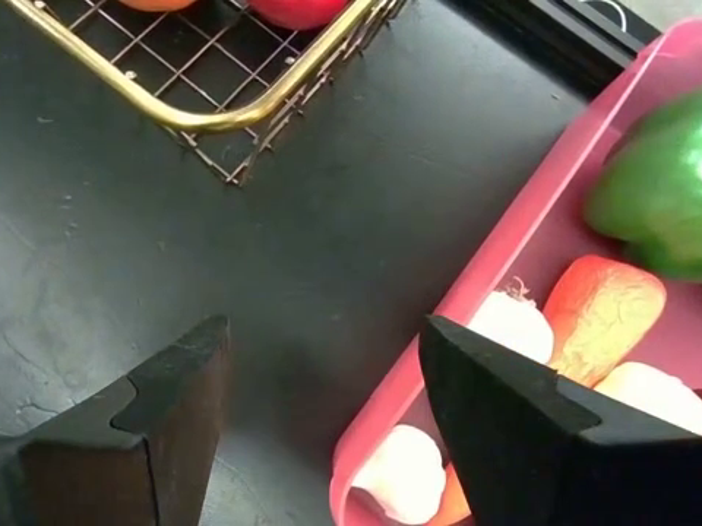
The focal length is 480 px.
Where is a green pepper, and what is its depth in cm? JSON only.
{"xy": [676, 195], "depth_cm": 18.2}
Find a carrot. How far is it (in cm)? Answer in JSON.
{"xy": [604, 306], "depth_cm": 19.9}
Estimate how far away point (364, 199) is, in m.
0.24
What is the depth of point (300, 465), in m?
0.21
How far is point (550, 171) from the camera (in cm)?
21.1
